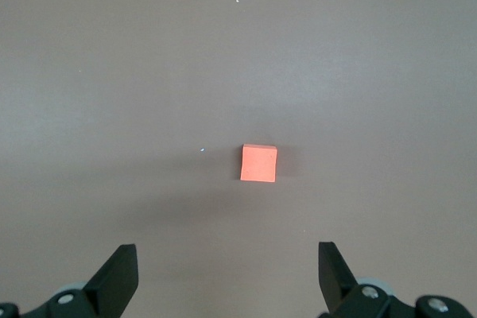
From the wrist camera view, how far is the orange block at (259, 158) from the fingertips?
About 39.6 cm.
